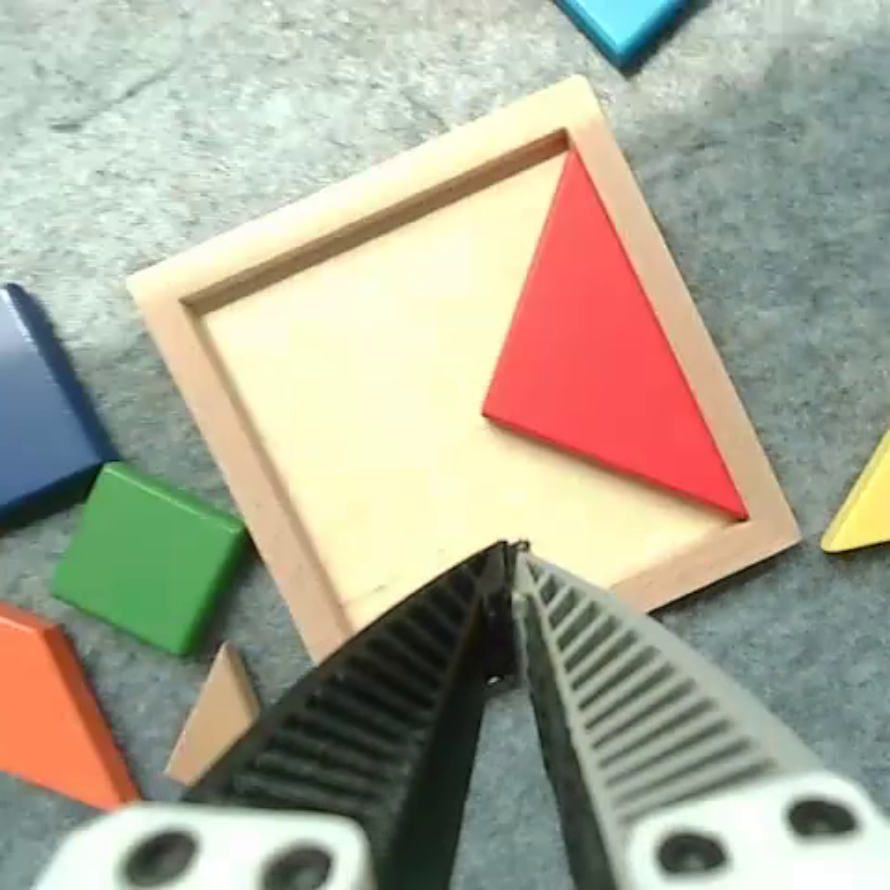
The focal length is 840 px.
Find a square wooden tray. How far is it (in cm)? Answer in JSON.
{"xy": [362, 178], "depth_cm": 20.0}
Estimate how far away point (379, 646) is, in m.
0.105
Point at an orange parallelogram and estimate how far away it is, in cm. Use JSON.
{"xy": [28, 696], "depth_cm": 19.7}
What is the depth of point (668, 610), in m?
0.213
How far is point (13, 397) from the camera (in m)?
0.197
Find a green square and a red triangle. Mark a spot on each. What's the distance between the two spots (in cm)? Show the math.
Green square: at (149, 557), depth ≈ 19.8 cm
Red triangle: at (603, 355), depth ≈ 20.3 cm
Difference in the image plane ≈ 11.8 cm
Depth difference = 20.3 − 19.8 = 0.5 cm
Straight-line distance = √(difference in the image plane² + depth difference²) = √(11.8² + 0.5²) = 11.8 cm
